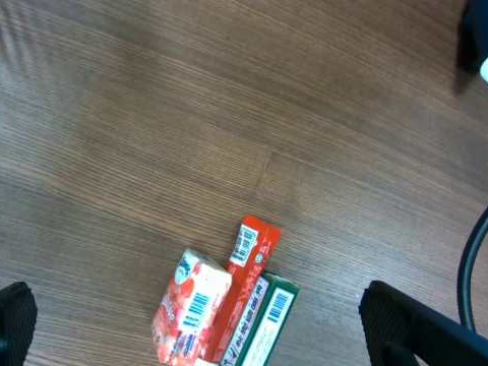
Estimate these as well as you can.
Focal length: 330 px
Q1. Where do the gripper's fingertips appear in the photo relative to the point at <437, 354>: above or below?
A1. Above

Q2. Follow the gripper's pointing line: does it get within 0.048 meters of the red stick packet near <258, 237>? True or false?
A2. False

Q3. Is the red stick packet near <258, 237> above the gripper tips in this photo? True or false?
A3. True

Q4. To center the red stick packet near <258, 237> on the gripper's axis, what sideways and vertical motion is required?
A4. Right: 0.050 meters, then down: 0.093 meters

